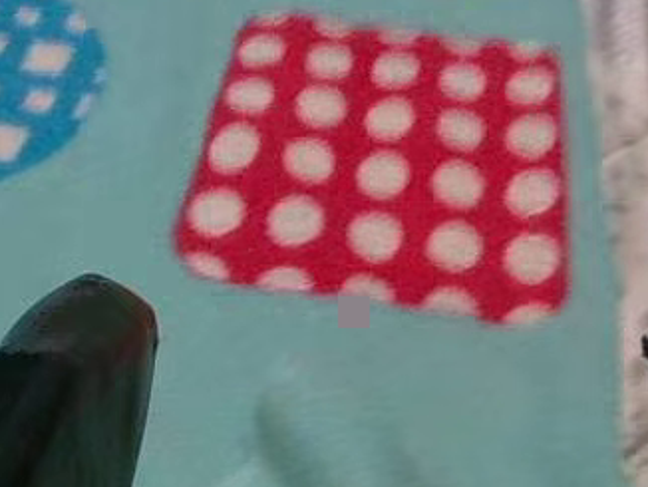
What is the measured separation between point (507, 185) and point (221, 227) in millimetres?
107

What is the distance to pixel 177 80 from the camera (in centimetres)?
32.0

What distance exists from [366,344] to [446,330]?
27mm

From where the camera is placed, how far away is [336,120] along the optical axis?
0.313m

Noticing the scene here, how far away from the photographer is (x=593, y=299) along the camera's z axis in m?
0.273

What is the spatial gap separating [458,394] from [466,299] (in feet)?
0.120

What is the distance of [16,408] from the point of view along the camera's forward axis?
6.7cm

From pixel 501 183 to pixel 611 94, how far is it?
0.079 m

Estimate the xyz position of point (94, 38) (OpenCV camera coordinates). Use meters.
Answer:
(-0.092, -0.082, 0.332)

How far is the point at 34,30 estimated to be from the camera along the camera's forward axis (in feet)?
1.089

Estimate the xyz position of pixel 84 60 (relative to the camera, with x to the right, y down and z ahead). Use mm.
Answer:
(-94, -71, 322)

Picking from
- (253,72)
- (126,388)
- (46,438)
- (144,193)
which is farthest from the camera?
(253,72)

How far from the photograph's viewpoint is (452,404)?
0.241 metres

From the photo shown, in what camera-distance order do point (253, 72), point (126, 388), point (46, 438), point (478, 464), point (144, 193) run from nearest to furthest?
point (46, 438)
point (126, 388)
point (478, 464)
point (144, 193)
point (253, 72)

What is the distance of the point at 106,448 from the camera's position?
8.1cm

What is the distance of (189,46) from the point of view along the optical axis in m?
0.333

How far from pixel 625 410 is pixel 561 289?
46 mm

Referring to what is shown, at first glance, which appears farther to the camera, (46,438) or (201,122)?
(201,122)

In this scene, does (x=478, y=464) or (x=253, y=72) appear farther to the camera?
(x=253, y=72)

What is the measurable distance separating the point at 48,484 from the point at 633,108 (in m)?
0.320

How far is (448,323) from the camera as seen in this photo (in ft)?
0.852

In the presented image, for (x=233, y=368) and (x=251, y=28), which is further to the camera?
(x=251, y=28)

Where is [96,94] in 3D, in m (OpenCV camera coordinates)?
(-0.086, -0.056, 0.311)
